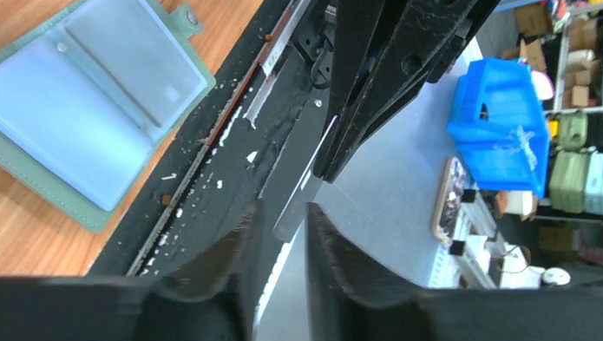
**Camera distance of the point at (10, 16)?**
about 8.2 in

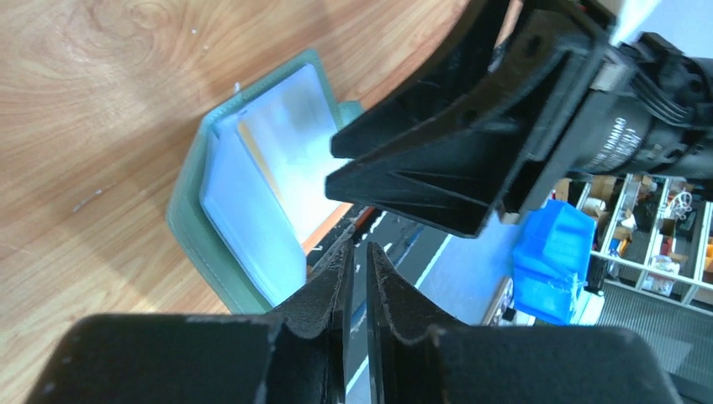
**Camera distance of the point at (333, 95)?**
about 9.4 in

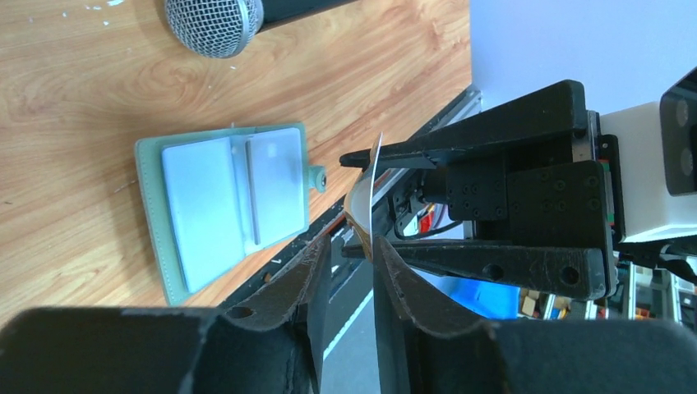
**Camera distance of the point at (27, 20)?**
about 6.5 in

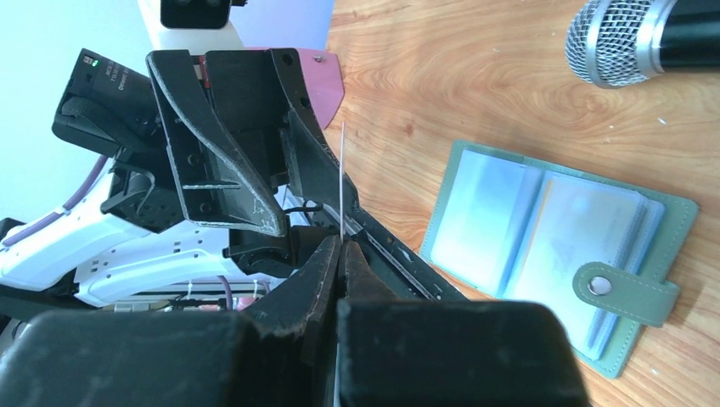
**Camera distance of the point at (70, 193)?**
about 25.1 in

